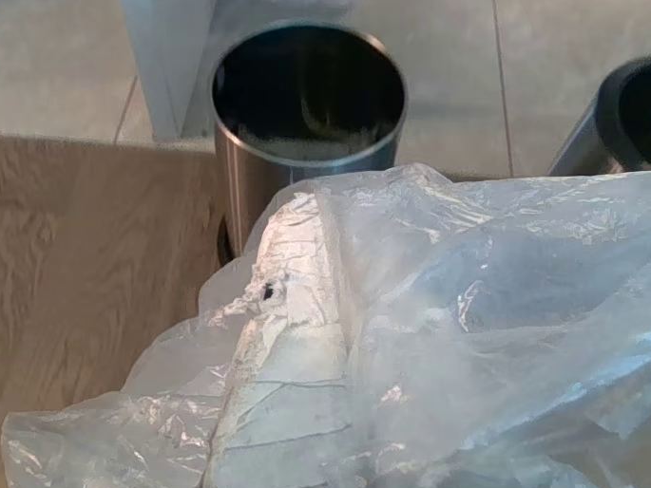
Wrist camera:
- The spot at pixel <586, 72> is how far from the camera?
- That's 111.0 cm.
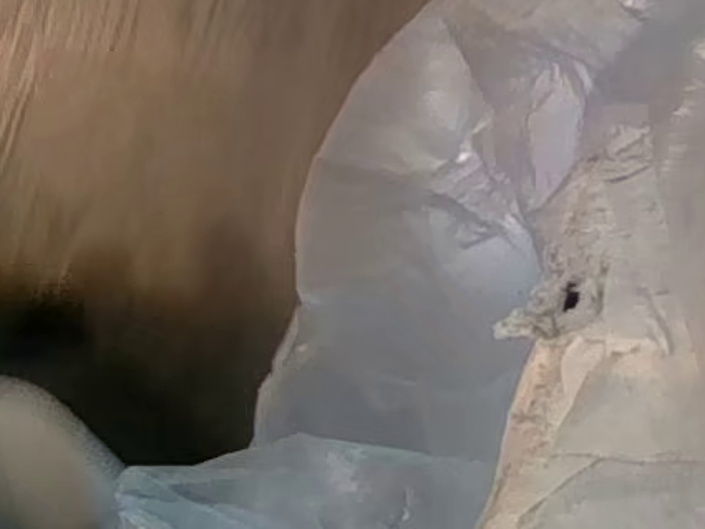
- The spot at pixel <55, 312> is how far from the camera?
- That's 73.2 cm.
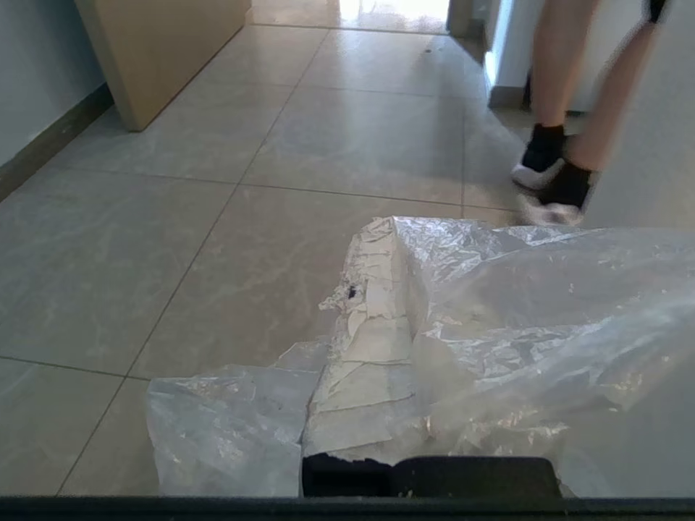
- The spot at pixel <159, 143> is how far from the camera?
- That's 149.3 cm.
